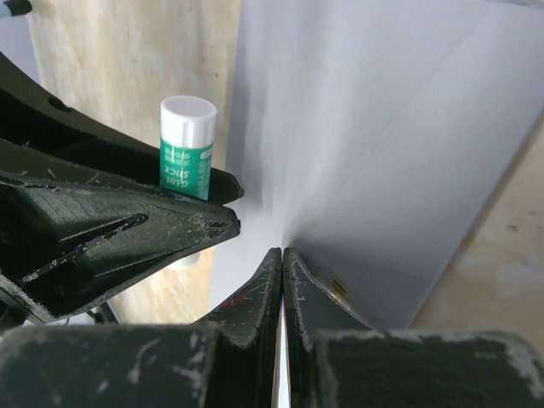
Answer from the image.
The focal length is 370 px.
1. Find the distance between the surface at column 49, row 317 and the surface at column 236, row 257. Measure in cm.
Measured point to point, the surface at column 49, row 317 and the surface at column 236, row 257 are 8.5 cm apart.
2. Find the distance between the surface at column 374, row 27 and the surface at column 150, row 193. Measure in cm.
Measured point to point, the surface at column 374, row 27 and the surface at column 150, row 193 are 9.2 cm apart.
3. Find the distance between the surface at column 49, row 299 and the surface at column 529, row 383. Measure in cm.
Measured point to point, the surface at column 49, row 299 and the surface at column 529, row 383 are 15.8 cm apart.
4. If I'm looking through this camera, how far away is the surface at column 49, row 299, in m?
From the lens, the surface at column 49, row 299 is about 0.144 m away.
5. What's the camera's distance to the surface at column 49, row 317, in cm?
In this image, the depth of the surface at column 49, row 317 is roughly 14.5 cm.
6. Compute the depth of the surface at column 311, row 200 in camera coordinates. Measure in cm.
Seen from the camera, the surface at column 311, row 200 lies at a depth of 13.6 cm.
